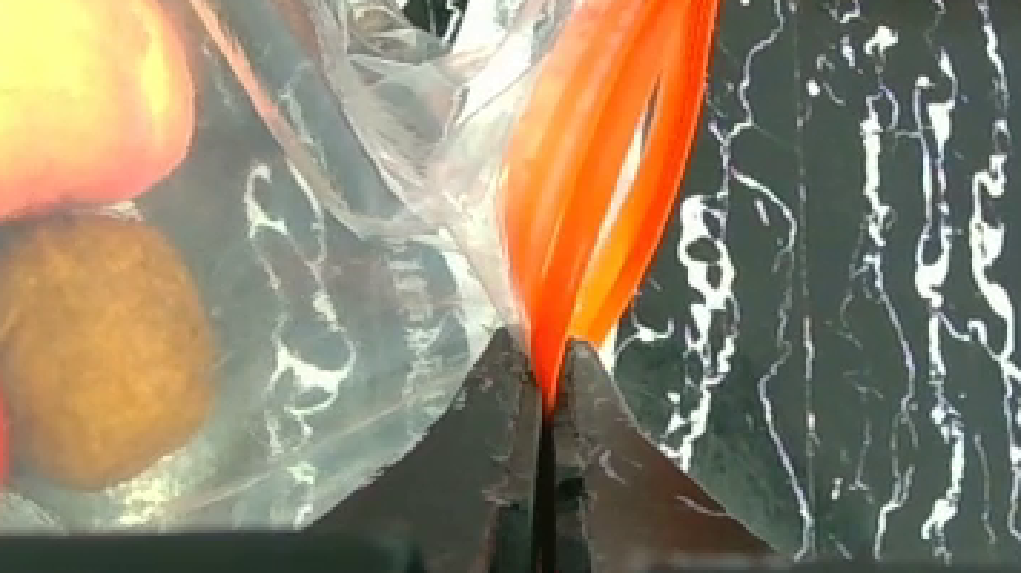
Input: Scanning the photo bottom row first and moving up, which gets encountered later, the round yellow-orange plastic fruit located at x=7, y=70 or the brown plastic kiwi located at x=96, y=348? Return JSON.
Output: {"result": "the round yellow-orange plastic fruit"}
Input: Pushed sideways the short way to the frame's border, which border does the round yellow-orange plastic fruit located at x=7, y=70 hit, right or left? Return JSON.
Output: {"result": "left"}
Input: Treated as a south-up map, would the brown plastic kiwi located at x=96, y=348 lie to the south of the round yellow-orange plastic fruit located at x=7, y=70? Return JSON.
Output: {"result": "no"}
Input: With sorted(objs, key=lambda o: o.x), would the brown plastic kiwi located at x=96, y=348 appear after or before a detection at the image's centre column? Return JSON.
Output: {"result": "before"}
